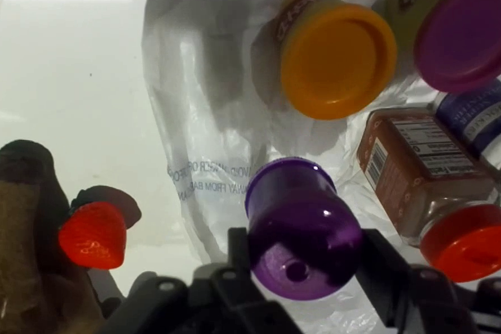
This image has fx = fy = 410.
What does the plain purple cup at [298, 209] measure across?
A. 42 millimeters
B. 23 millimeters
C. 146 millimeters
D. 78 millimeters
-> A. 42 millimeters
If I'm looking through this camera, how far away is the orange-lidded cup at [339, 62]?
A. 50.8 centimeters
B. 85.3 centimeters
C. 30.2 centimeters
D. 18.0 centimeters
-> D. 18.0 centimeters
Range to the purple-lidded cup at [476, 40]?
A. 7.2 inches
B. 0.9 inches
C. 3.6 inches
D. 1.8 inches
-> A. 7.2 inches
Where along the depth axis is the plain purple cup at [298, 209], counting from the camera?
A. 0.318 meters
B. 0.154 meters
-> B. 0.154 meters
